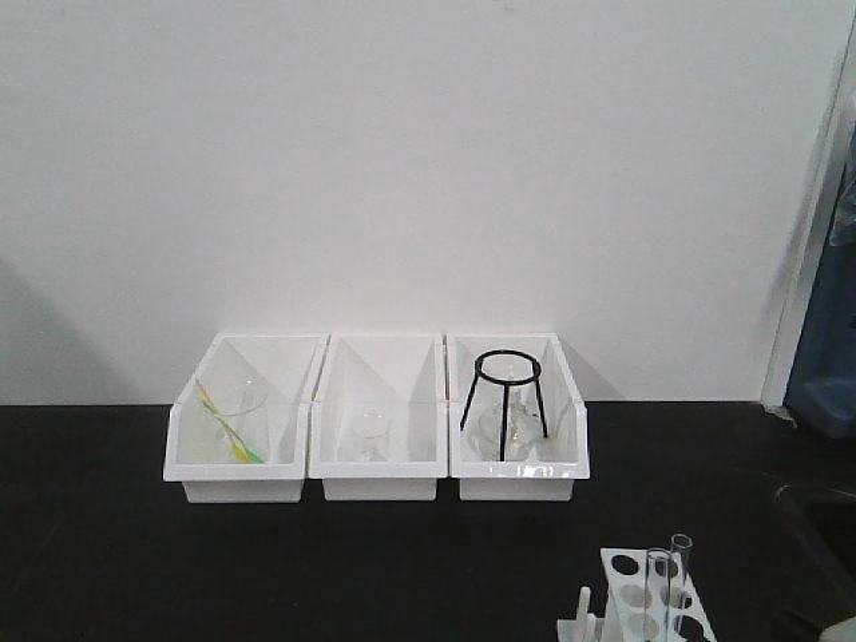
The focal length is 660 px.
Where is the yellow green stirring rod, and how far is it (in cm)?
(238, 448), 83.7 cm
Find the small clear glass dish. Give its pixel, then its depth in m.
(368, 432), 0.874 m
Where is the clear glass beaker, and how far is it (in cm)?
(241, 400), 92.5 cm
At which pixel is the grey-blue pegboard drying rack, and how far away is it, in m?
(820, 397), 0.885 m
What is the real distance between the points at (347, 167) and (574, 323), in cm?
37.0
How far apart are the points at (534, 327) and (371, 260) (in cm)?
24.3
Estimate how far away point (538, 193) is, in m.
0.836
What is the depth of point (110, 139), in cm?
81.0
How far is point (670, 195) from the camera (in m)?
0.847
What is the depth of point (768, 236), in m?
0.864
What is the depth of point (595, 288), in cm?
88.9
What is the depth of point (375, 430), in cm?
88.3
